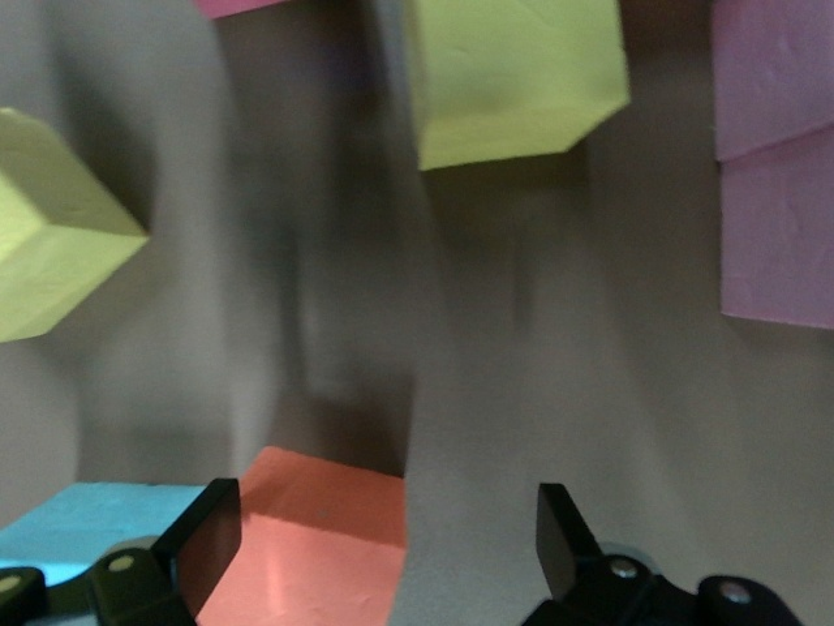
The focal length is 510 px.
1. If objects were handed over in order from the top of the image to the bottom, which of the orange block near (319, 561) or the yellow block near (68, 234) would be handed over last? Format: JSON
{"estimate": "the orange block"}
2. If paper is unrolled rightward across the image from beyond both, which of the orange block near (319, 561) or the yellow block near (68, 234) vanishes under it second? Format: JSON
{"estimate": "the orange block"}
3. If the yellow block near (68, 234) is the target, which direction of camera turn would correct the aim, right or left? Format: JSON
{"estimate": "left"}
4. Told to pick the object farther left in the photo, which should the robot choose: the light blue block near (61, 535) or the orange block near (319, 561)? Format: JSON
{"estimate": "the light blue block"}
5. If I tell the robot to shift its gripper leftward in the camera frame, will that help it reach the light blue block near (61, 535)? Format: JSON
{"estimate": "yes"}
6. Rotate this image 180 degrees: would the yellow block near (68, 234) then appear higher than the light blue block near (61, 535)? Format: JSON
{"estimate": "no"}
